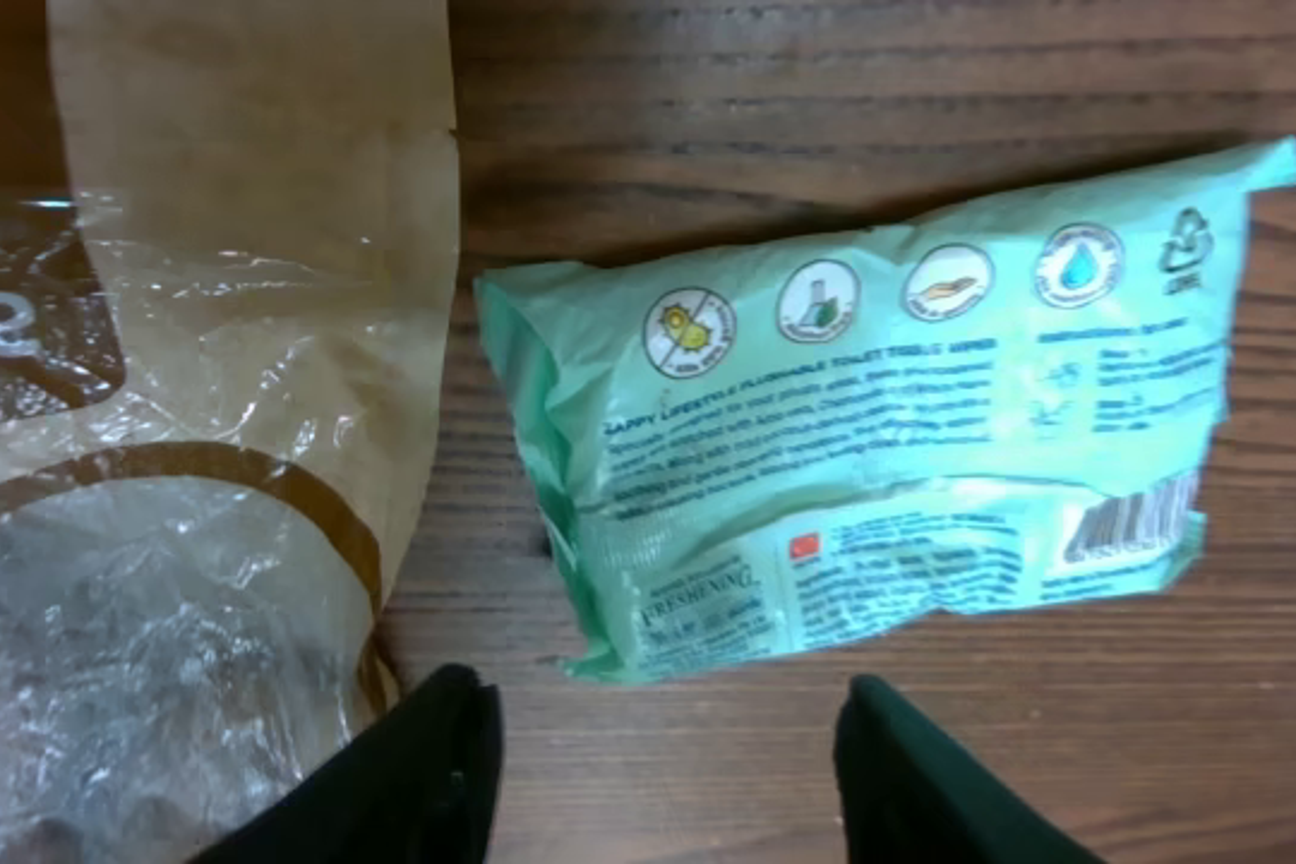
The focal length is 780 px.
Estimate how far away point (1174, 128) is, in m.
0.125
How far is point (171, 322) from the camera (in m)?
0.102
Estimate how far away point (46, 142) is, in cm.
8.9
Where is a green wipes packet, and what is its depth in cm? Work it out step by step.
Position in the image: (879, 409)
Endpoints: (534, 482), (1227, 366)
Span in pixels = √((1227 - 534)² + (482 - 366)²) = 703 px
Actual span ≈ 11.1 cm
Depth = focal length × actual span / span in pixels = 780 × 11.1 / 703 = 12.3 cm
